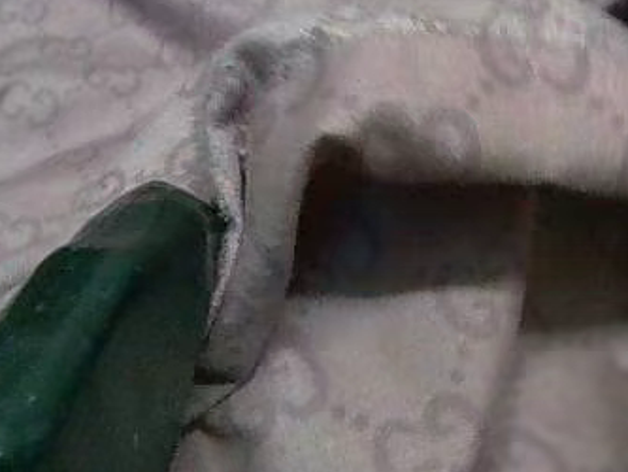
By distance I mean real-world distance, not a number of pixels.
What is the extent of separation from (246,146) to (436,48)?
0.028 meters

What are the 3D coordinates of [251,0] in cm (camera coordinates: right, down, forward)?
(-2.0, -7.6, 24.7)

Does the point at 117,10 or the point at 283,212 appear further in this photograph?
the point at 117,10

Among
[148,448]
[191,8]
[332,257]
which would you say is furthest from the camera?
[191,8]

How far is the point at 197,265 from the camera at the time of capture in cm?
9.3

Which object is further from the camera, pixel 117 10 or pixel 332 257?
pixel 117 10

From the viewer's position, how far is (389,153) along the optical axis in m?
0.090

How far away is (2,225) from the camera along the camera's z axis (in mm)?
191

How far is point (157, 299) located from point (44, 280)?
1.1cm

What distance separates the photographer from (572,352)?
4.57 inches

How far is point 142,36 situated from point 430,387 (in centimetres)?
17.4

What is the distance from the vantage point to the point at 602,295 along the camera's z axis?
119mm

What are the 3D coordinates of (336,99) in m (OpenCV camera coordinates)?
(0.003, -0.016, 0.089)

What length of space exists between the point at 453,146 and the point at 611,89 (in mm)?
22

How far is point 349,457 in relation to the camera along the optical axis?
0.097 meters

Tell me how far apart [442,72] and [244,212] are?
3.0 cm

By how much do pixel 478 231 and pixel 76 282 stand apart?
0.055 meters

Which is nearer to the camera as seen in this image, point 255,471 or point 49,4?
point 255,471

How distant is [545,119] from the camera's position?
0.295 feet

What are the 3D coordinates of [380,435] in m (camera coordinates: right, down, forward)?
(0.008, 0.025, 0.098)

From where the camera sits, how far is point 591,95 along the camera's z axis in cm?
9.1

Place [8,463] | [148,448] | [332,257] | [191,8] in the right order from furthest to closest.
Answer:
[191,8] → [332,257] → [148,448] → [8,463]

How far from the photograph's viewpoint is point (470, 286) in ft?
0.343
